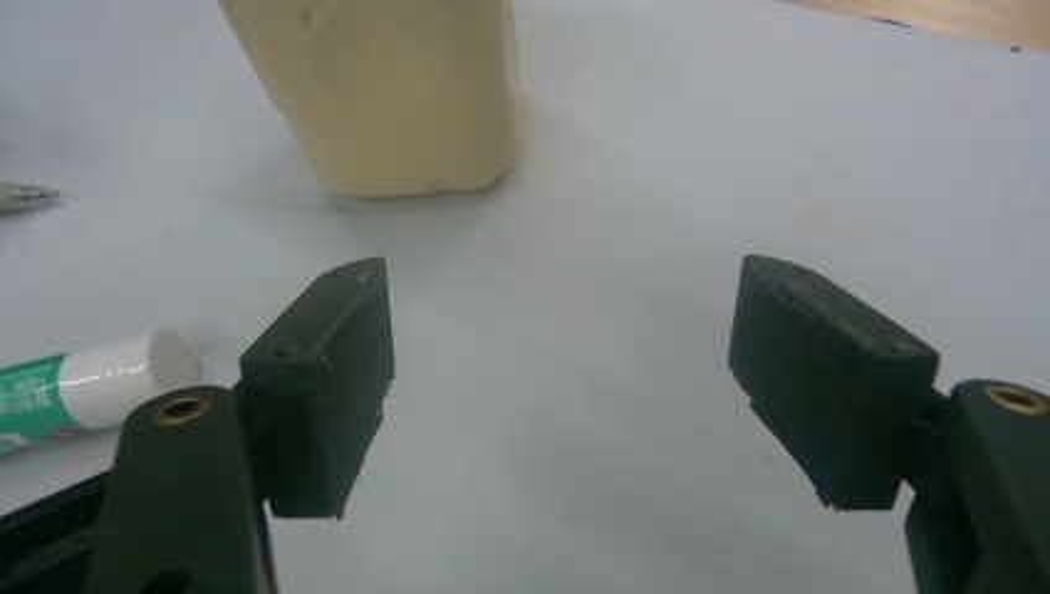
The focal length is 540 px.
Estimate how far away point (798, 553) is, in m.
0.14
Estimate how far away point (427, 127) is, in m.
0.18
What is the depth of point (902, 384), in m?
0.07
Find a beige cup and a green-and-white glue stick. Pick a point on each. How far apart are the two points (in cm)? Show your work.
Beige cup: at (387, 73), depth ≈ 16.2 cm
Green-and-white glue stick: at (70, 392), depth ≈ 15.3 cm
Difference across the image ≈ 13.0 cm
Depth difference = 16.2 − 15.3 = 0.9 cm
Distance = √(difference across the image² + depth difference²) = √(13.0² + 0.9²) = 13.0 cm
